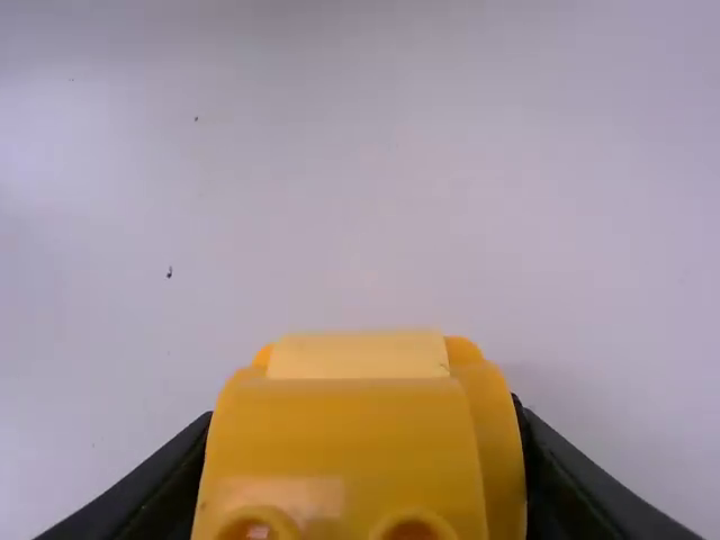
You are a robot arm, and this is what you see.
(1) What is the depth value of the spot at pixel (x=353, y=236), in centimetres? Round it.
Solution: Roughly 13 cm.
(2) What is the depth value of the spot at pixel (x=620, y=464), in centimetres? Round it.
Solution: Roughly 10 cm.
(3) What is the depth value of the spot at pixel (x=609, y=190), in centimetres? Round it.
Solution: Roughly 13 cm.
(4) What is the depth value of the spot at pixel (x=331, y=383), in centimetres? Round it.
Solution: Roughly 8 cm.
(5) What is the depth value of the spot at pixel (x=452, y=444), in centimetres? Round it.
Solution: Roughly 7 cm.
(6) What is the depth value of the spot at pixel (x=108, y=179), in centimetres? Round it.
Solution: Roughly 15 cm.
